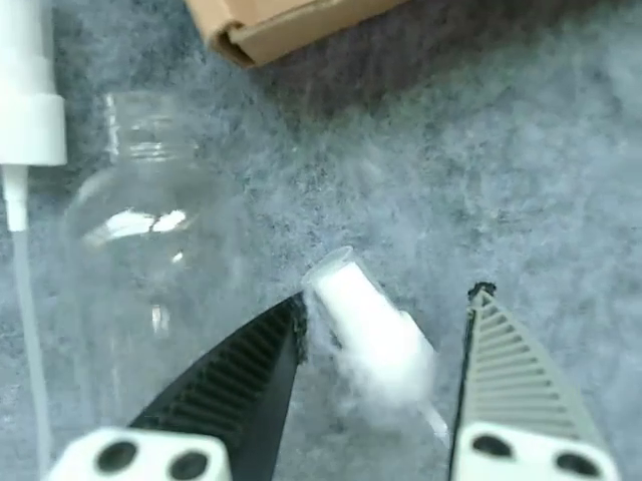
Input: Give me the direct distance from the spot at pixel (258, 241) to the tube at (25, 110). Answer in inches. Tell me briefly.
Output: Approximately 2.5 inches.
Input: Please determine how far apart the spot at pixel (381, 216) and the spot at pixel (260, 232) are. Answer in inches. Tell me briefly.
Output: Straight line: 1.4 inches.
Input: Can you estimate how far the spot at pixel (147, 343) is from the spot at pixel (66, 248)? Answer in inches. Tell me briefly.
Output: About 1.4 inches apart.
